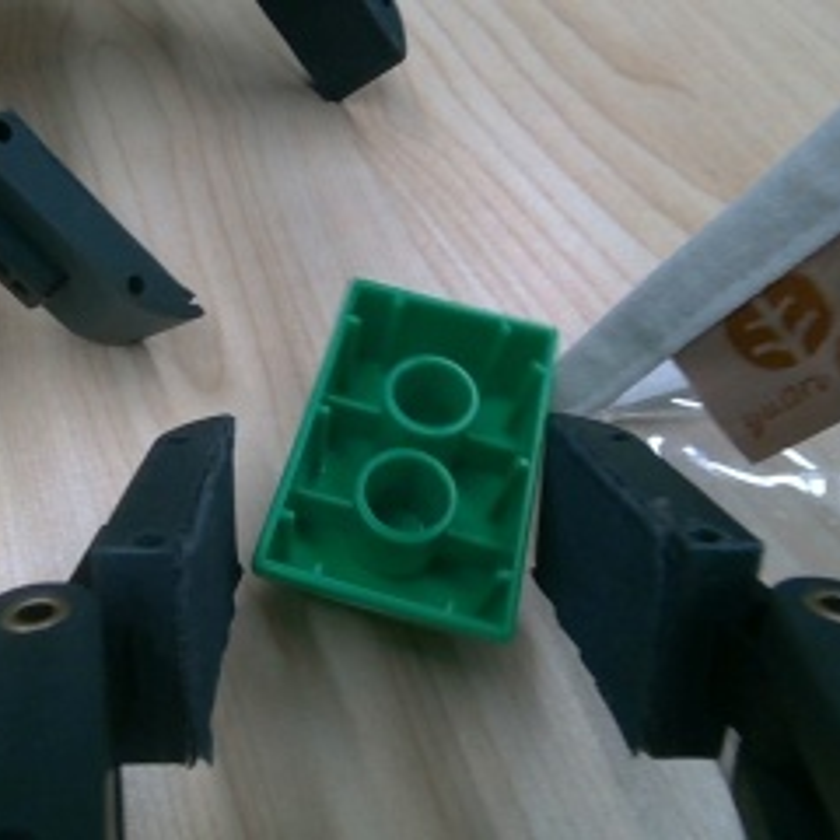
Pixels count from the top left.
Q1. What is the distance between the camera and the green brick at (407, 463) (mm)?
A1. It's about 88 mm away.

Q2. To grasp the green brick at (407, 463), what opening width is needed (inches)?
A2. I'd put it at 1.1 in.

